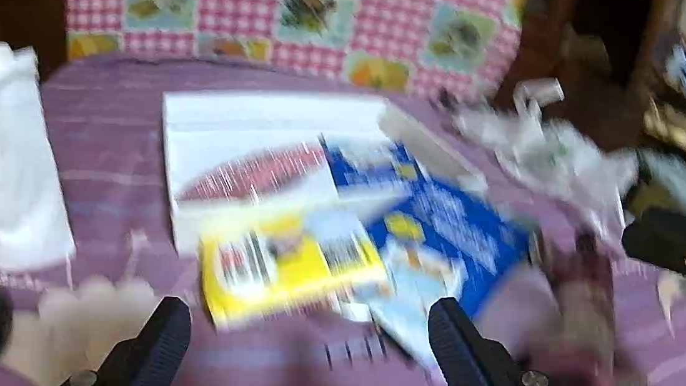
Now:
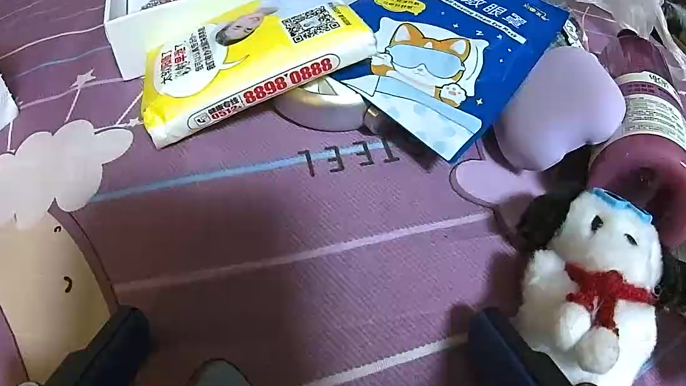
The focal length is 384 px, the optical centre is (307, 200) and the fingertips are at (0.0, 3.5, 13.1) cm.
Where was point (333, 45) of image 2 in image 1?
[357, 278]
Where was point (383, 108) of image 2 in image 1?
[384, 326]
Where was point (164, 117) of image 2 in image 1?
[227, 313]
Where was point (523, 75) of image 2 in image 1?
[490, 291]
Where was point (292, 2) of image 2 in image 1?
[326, 227]
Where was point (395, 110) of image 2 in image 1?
[393, 327]
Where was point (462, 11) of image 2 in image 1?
[449, 232]
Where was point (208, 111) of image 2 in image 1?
[264, 318]
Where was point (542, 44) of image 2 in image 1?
[507, 263]
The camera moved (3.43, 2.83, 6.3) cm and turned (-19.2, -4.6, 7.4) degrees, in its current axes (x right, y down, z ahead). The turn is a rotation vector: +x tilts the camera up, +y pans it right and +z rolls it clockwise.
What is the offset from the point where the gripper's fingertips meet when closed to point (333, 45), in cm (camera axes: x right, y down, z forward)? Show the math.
Same point in image 1: (357, 278)
Lens distortion: too large to triangulate
Estimated depth: about 14.0 cm
Right of the camera: about 1.0 cm
Down from the camera: about -6.0 cm
Offset = (right, down, depth) - fingertips = (1.0, -6.0, 14.0) - (0.0, 3.5, 13.1) = (1.0, -9.5, 0.9) cm
Between the fingers? no
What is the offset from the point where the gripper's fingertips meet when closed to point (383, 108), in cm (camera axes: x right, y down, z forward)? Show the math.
Same point in image 1: (384, 326)
Lens distortion: too large to triangulate
Estimated depth: about 14.7 cm
Right of the camera = (x - centre x) * depth / focal length = (383 - 307) * 14.7 / 384 = 2.9 cm
Down from the camera = (y - centre y) * depth / focal length = (108 - 200) * 14.7 / 384 = -3.5 cm
Offset = (right, down, depth) - fingertips = (2.9, -3.5, 14.7) - (0.0, 3.5, 13.1) = (2.9, -7.0, 1.6) cm
Between the fingers? no
